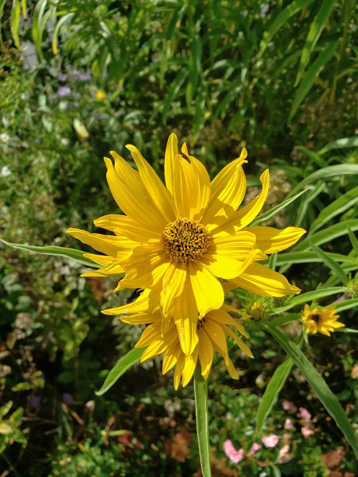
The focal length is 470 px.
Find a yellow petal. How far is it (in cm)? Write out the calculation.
Location: (186, 318)
Edge pixels: (187, 274), (187, 355)
Apparent span = 355 - 274 = 81 px
Physical span ≈ 3.5 cm
Distance = focal length * physical span / apparent span = 470 * 3.5 / 81 = 20.3 cm
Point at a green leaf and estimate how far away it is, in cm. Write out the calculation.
Location: (274, 389)
Edge pixels: (255, 431), (301, 334)
Apparent span = sqrt((301 - 255)^2 + (431 - 334)^2) = 107 px
Physical span ≈ 5.7 cm
Distance = focal length * physical span / apparent span = 470 * 5.7 / 107 = 25.0 cm
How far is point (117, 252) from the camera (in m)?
0.213
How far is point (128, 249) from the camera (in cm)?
21.7
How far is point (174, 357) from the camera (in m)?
0.228
